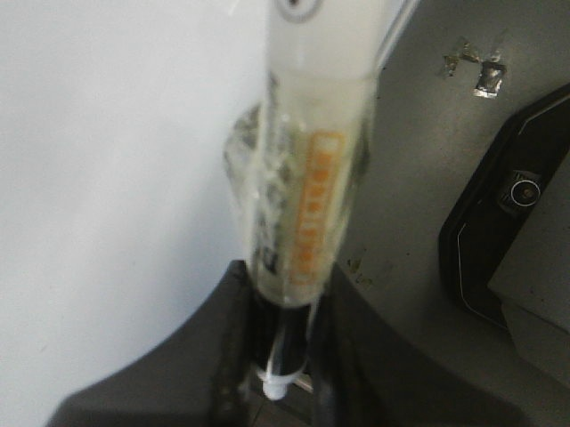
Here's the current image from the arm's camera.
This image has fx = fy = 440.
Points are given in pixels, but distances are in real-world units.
1. What's the distance between the spot at [401, 165] and the spot at [5, 222]?
36.1 inches.
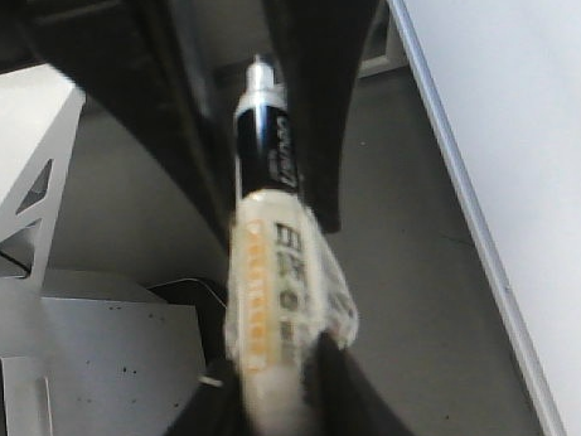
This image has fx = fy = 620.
2. What's the distance between the spot at [542, 153] and the spot at [92, 359]?
19.8 inches.
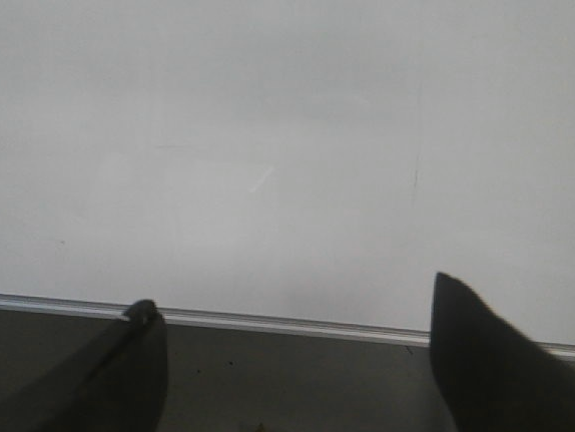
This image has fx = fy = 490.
3. What's the distance between the spot at [162, 21] and the spot at [504, 197]?
9.9 inches.
